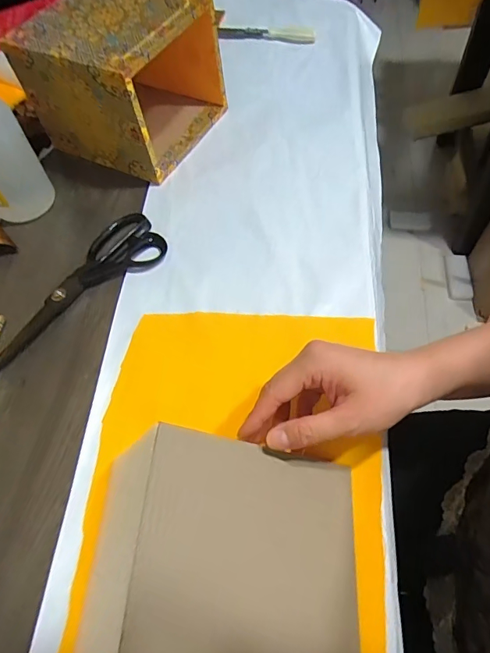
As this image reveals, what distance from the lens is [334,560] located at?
32.9cm

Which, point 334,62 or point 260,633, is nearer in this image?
point 260,633

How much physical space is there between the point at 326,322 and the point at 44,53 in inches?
16.34

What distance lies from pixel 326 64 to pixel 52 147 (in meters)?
0.428

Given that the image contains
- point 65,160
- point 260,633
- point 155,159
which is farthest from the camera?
point 65,160

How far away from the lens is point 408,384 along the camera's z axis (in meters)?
0.318

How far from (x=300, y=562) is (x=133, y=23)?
55.9 cm

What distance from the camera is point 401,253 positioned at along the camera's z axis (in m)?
1.339

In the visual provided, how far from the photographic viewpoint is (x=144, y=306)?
0.476m

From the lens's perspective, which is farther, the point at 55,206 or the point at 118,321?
the point at 55,206

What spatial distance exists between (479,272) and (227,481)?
1.177 m

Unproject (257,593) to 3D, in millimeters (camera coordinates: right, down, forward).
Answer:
(8, 173, 287)

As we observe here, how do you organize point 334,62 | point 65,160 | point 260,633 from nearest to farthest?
point 260,633
point 65,160
point 334,62

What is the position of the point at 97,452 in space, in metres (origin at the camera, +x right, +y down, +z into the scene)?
(-0.128, 0.110, 0.388)

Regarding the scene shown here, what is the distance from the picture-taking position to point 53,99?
524 millimetres

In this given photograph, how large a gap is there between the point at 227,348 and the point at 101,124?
1.038 ft

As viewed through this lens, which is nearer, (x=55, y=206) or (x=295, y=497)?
(x=295, y=497)

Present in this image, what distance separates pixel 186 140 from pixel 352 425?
0.455m

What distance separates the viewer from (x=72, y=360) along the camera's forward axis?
43.9 cm

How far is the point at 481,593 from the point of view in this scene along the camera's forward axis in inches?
11.94

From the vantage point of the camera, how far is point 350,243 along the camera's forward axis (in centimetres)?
48.3

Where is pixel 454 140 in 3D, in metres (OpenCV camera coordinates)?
(0.688, -0.610, 1.419)

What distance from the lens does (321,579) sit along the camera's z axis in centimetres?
31.7
